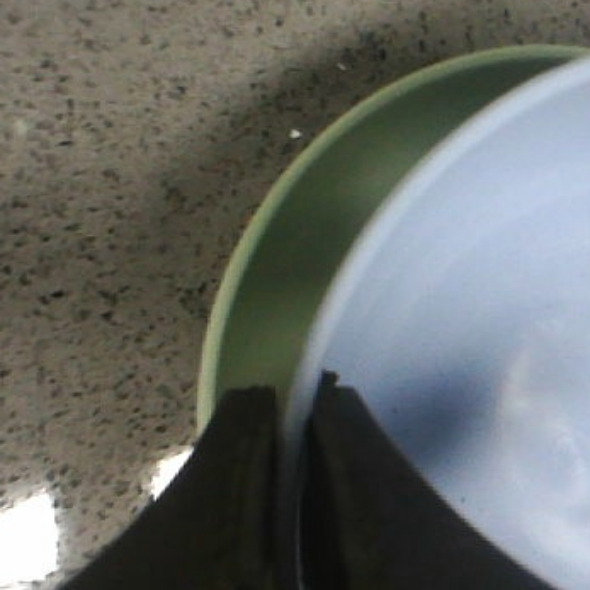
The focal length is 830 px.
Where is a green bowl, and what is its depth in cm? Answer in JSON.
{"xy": [295, 243], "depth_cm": 17.0}
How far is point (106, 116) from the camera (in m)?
0.20
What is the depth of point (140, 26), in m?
0.20
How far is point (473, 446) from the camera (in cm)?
15.9
